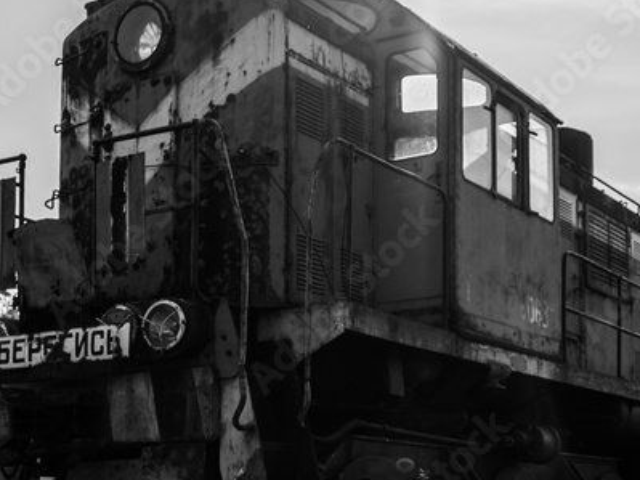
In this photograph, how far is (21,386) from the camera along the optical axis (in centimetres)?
667

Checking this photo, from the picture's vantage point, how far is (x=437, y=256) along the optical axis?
731cm

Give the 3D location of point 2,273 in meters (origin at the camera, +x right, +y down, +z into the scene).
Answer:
(-1.85, 0.21, 7.31)

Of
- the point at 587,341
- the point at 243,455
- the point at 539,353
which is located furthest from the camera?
the point at 587,341

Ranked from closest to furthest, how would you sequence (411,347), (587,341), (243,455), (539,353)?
(243,455) → (411,347) → (539,353) → (587,341)

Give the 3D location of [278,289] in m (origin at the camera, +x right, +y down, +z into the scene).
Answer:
(-0.22, 0.28, 6.65)

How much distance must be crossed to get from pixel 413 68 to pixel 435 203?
36.7 inches

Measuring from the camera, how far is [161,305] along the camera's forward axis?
6.11m

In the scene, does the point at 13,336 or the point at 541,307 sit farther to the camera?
the point at 541,307

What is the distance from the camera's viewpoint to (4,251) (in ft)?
24.1

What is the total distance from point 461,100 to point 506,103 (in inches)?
27.9

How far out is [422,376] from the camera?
7.32m

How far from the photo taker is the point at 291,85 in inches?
273

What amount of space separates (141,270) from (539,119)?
10.9ft

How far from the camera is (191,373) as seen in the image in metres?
6.11

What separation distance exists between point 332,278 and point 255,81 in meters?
1.26

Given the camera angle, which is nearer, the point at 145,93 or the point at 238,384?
the point at 238,384

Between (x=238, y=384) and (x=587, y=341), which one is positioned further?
(x=587, y=341)

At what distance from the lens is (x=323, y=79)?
285 inches

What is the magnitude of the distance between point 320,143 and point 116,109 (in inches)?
51.8

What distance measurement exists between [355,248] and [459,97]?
1207 millimetres

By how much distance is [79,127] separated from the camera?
7722 millimetres

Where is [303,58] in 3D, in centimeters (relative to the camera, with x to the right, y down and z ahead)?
(-8, -106, 709)
